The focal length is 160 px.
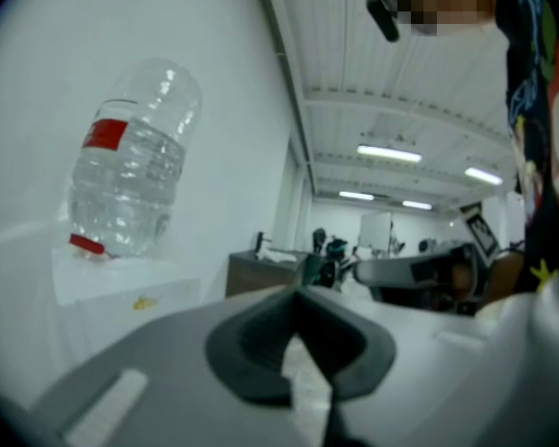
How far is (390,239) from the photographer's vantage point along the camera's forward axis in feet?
9.37

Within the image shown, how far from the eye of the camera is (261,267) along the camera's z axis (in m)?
1.02

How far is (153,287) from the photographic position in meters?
0.24

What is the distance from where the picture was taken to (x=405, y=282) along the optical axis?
0.12 meters

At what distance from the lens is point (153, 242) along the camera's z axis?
1.061 feet
